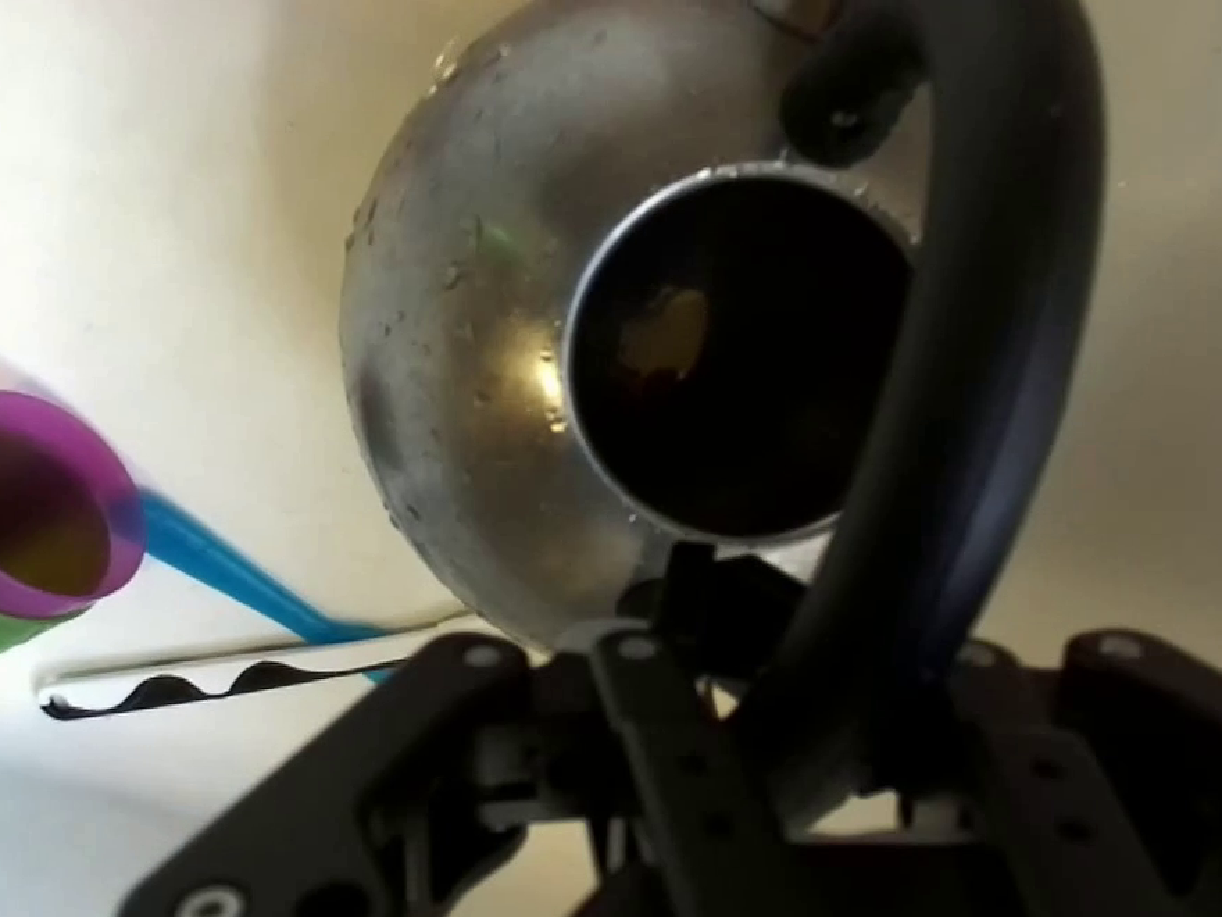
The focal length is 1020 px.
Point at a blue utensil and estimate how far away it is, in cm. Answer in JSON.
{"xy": [227, 571], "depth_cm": 39.0}
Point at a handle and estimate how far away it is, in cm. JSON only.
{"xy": [997, 320], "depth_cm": 10.0}
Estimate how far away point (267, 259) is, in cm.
33.6
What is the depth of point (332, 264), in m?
0.338
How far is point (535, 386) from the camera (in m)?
0.205
